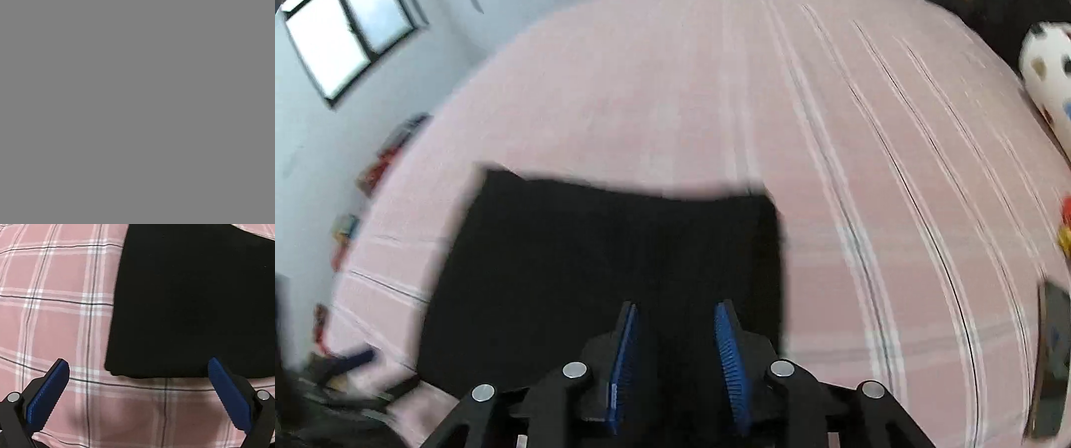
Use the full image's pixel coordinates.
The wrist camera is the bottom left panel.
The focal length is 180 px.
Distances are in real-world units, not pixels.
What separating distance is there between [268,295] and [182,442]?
0.574 ft

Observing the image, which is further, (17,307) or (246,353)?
(17,307)

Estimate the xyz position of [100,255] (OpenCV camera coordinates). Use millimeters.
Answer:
(-46, -96, 203)

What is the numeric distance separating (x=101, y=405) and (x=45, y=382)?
85mm

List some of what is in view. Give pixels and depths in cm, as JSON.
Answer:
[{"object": "bed", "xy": [36, 269], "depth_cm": 20.0}]

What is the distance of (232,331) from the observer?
0.148 meters

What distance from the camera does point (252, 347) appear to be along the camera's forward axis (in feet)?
0.475

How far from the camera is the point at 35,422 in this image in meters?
0.067

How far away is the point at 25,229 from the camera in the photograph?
8.67 inches

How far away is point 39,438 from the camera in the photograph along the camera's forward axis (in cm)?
15.1

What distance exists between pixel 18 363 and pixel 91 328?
0.095 metres

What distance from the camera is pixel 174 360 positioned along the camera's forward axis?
0.149 metres

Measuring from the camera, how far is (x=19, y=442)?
0.044 meters

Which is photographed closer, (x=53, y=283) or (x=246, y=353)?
(x=246, y=353)

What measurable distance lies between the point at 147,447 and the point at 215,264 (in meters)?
0.195

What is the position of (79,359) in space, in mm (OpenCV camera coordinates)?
(-57, 24, 174)

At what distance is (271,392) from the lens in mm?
159
